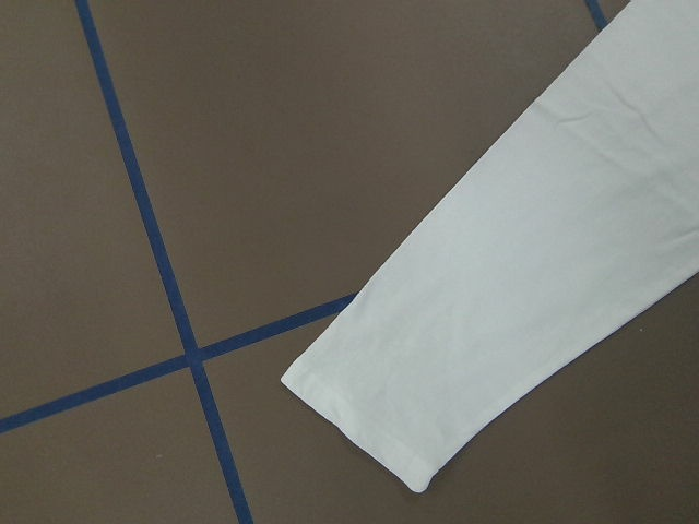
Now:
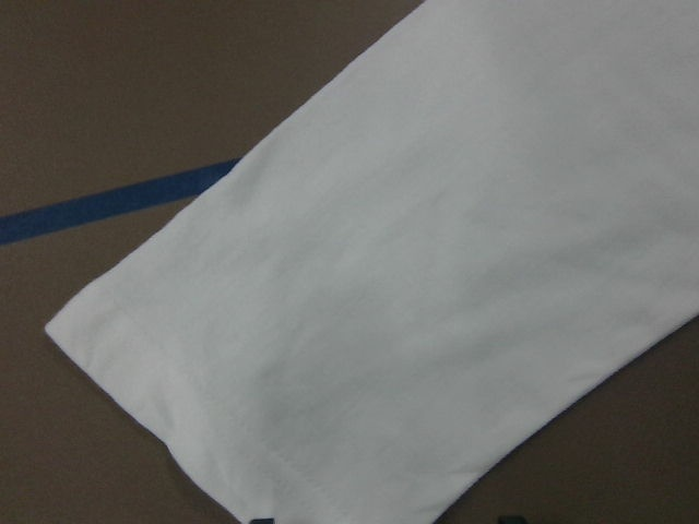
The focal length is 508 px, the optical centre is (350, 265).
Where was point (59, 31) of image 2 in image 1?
[263, 235]
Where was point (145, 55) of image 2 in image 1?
[306, 245]
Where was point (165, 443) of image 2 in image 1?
[338, 427]
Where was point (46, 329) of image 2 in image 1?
[281, 380]
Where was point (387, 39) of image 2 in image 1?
[421, 225]
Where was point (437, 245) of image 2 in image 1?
[451, 331]
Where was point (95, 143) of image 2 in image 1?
[289, 292]
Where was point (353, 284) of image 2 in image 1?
[413, 352]
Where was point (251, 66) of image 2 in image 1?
[356, 246]
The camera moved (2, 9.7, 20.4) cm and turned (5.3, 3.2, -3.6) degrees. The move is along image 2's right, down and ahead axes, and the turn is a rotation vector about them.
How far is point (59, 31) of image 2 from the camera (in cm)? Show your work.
In image 1: (263, 235)
Lens distortion: small
Corrected for the turn = (263, 235) rotated by (-5.3, -3.2, 3.6) degrees = (234, 276)
Disparity in y = 276 - 31 = 245 px
Pixels from centre = 276 - 265 = 11 px
Depth = (focal length · move down - pixels from centre · move ahead) / disparity = (508 · 9.7 - 11 · 20.4) / 245 = (4927.6 - 224.4) / 245 = 4703.2 / 245 = 19.2 cm
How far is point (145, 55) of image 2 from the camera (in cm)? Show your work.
In image 1: (306, 245)
Lens distortion: small
Corrected for the turn = (306, 245) rotated by (-5.3, -3.2, 3.6) degrees = (277, 288)
Disparity in y = 288 - 55 = 233 px
Pixels from centre = 288 - 265 = 23 px
Depth = (focal length · move down - pixels from centre · move ahead) / disparity = (508 · 9.7 - 23 · 20.4) / 233 = (4927.6 - 469.2) / 233 = 4458.4 / 233 = 19.1 cm
